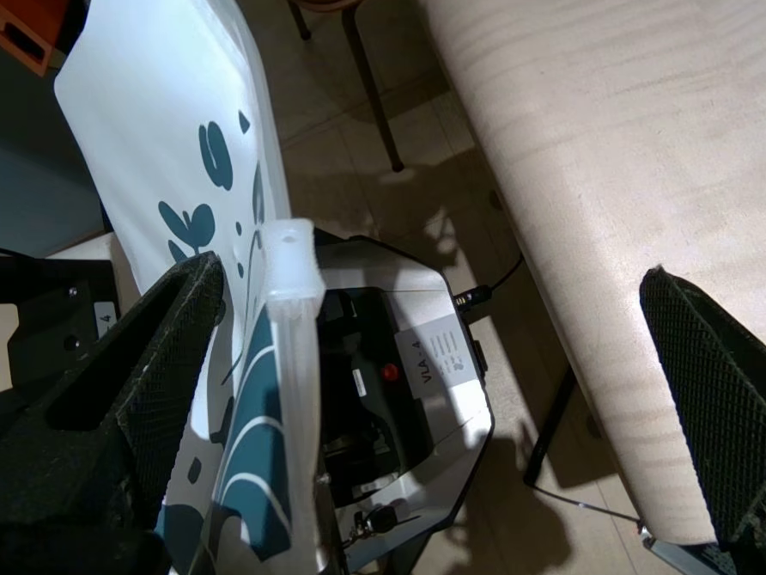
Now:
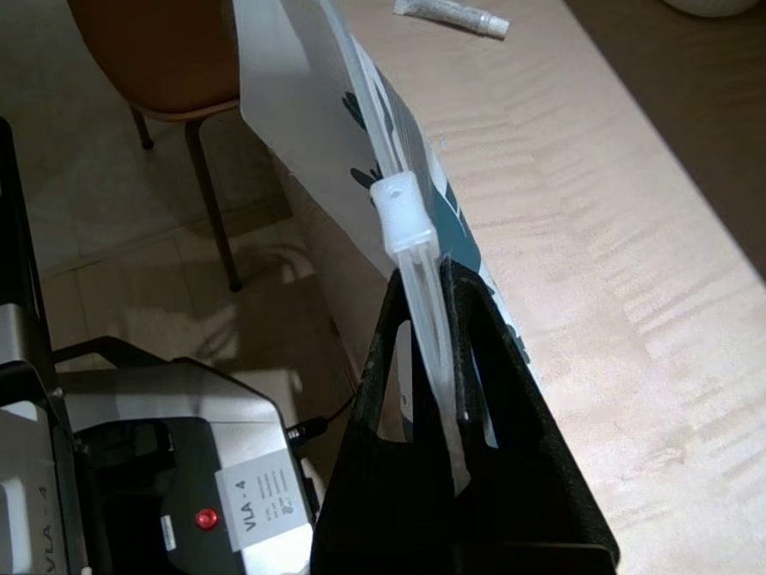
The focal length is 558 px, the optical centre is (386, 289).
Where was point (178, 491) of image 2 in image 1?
[363, 350]
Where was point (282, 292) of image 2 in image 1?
[441, 168]
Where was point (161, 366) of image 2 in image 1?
[341, 244]
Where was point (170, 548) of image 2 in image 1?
[362, 395]
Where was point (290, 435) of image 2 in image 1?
[458, 301]
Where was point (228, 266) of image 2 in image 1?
[390, 146]
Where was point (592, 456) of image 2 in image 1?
[743, 303]
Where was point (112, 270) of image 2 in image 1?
[288, 161]
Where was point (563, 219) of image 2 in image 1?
[729, 70]
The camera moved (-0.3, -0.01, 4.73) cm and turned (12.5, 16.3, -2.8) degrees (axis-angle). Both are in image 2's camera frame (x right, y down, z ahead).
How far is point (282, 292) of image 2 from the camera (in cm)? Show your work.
Match in image 1: (441, 168)
Lens distortion: small
Corrected for the turn = (441, 168) rotated by (-12.5, -16.3, 2.8) degrees = (284, 291)
Shift in x = 284 − 282 = 2 px, too small to triangulate
Depth ≈ 109.2 cm
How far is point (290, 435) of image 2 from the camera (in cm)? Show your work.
Match in image 1: (458, 301)
Lens distortion: small
Corrected for the turn = (458, 301) rotated by (-12.5, -16.3, 2.8) degrees = (294, 426)
Shift in y = 426 − 435 = -9 px, too small to triangulate
Depth ≈ 77.3 cm
